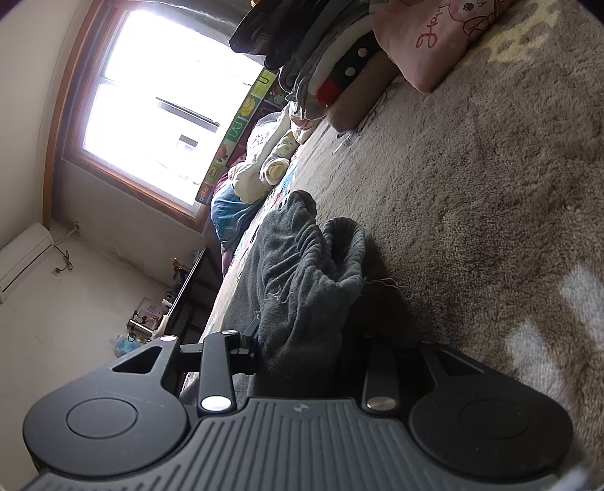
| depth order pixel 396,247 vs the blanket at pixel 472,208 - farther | pixel 396,247 |
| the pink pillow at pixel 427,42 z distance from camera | 15 centimetres |
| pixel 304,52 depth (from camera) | 33 centimetres |
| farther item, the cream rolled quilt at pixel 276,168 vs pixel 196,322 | pixel 196,322 |
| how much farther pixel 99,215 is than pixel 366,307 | 194 centimetres |
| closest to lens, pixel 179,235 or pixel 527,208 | pixel 527,208 |
